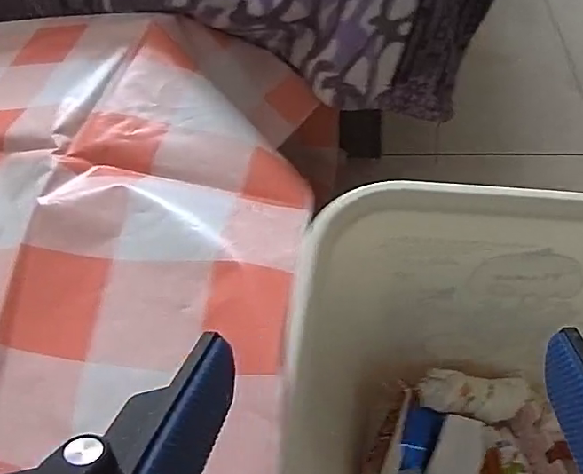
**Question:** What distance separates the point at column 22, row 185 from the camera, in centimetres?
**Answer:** approximately 30.3 centimetres

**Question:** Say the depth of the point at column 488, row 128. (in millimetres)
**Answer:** approximately 632 millimetres

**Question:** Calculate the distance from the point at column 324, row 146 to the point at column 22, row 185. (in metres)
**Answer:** approximately 0.324 metres

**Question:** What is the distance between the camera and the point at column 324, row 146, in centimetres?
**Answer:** approximately 55.1 centimetres

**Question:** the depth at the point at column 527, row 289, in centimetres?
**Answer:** approximately 30.8 centimetres

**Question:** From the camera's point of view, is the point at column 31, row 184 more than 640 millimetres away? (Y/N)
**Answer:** N

